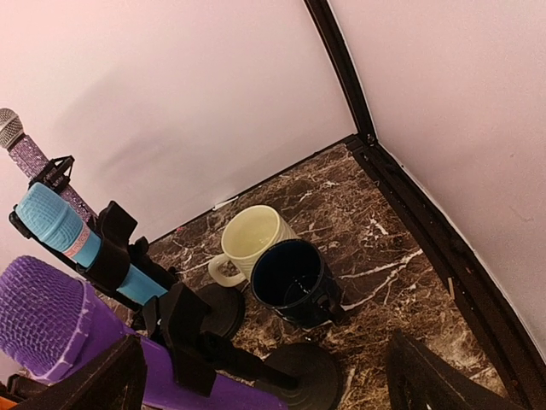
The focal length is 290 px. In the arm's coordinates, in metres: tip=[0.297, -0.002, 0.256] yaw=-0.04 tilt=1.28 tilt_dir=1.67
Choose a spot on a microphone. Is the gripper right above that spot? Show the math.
Microphone: at (57, 326)
Going straight down, the gripper lands at: (369, 406)
Offset right in the image ≈ -0.059 m
Offset up in the image ≈ -0.004 m
Image right, in the arm's axes = (cos(yaw), sin(yaw)) = (cos(-0.04), sin(-0.04)) = (0.999, -0.040)
Image up, in the arm's axes = (-sin(yaw), cos(yaw)) = (0.040, 0.999)
Move = offset right × image right + offset up × image up = -0.059 × (0.999, -0.040) + (-0.004) × (0.040, 0.999) = (-0.059, -0.002) m
New position = tip + move = (0.297, -0.002) + (-0.059, -0.002) = (0.238, -0.004) m
Length of the move = √((-0.059)² + (-0.002)²) = 0.059 m
Lined up (within 0.02 m)? 0.059 ≥ 0.02, so no
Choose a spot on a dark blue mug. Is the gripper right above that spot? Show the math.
Dark blue mug: at (293, 282)
Going straight down, the gripper lands at: (369, 406)
Offset right in the image ≈ -0.069 m
Offset up in the image ≈ 0.168 m
Image right, in the arm's axes = (cos(yaw), sin(yaw)) = (cos(-0.04), sin(-0.04)) = (0.999, -0.040)
Image up, in the arm's axes = (-sin(yaw), cos(yaw)) = (0.040, 0.999)
Move = offset right × image right + offset up × image up = -0.069 × (0.999, -0.040) + 0.168 × (0.040, 0.999) = (-0.062, 0.171) m
New position = tip + move = (0.297, -0.002) + (-0.062, 0.171) = (0.235, 0.169) m
Length of the move = √((-0.062)² + 0.171²) = 0.182 m
Lined up (within 0.02 m)? 0.182 ≥ 0.02, so no
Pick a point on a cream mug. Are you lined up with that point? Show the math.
Cream mug: at (257, 228)
Going straight down, the gripper lands at: (369, 406)
Offset right in the image ≈ -0.107 m
Offset up in the image ≈ 0.255 m
Image right, in the arm's axes = (cos(yaw), sin(yaw)) = (cos(-0.04), sin(-0.04)) = (0.999, -0.040)
Image up, in the arm's axes = (-sin(yaw), cos(yaw)) = (0.040, 0.999)
Move = offset right × image right + offset up × image up = -0.107 × (0.999, -0.040) + 0.255 × (0.040, 0.999) = (-0.097, 0.259) m
New position = tip + move = (0.297, -0.002) + (-0.097, 0.259) = (0.200, 0.257) m
Length of the move = √((-0.097)² + 0.259²) = 0.277 m
Lined up (within 0.02 m)? 0.277 ≥ 0.02, so no
